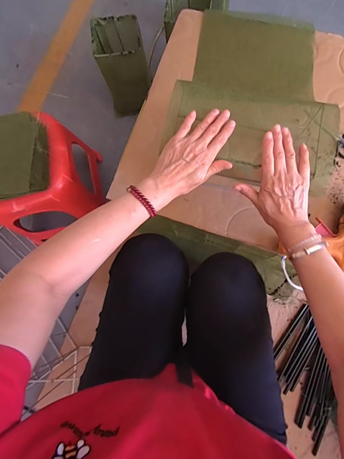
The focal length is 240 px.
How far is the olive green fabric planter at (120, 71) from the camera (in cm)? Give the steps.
Opposite edges: (110, 15), (132, 114)
Physical span ≈ 36.0 cm
Apparent span = sqrt((132 - 110)^2 + (114 - 15)^2) = 101 px
Depth = focal length * physical span / apparent span = 240 * 36.0 / 101 = 85.5 cm
